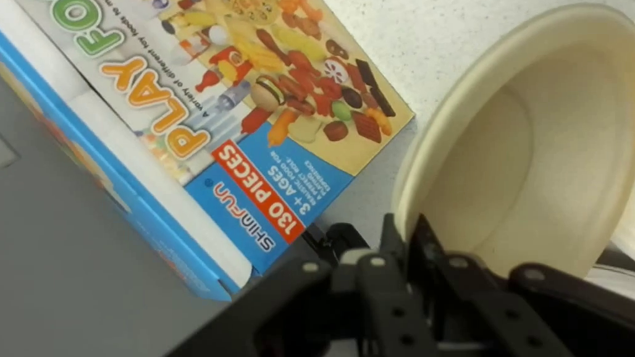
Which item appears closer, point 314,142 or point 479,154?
point 479,154

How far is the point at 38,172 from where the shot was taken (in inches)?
18.37

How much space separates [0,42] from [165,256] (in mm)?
156

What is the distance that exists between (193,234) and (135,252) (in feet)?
0.922

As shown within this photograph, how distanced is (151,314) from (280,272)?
16.01 inches

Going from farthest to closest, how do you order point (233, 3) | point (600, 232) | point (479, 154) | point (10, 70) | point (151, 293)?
1. point (151, 293)
2. point (233, 3)
3. point (10, 70)
4. point (600, 232)
5. point (479, 154)

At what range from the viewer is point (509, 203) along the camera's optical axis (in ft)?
0.706

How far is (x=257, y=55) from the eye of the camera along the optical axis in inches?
11.17

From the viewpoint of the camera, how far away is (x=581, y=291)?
0.110 metres

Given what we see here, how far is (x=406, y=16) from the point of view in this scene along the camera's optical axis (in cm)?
27.9

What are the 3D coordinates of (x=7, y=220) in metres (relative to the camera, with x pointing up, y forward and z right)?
(-0.041, 0.443, -0.305)

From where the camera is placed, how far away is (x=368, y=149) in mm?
303

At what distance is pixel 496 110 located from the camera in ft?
0.602

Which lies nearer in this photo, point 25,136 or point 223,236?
point 223,236

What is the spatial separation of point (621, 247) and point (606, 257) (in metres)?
0.028

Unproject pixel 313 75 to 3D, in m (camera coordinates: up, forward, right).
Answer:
(0.068, 0.299, -0.003)

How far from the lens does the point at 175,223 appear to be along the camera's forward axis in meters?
0.237

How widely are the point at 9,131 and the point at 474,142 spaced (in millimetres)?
476

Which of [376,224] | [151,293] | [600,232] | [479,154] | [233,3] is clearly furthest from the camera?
[151,293]

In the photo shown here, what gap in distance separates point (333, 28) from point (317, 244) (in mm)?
256

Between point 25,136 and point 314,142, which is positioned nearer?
point 314,142

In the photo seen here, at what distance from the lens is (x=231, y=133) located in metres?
0.262

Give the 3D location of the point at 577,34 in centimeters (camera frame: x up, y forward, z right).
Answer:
(4.7, 14.9, 8.4)
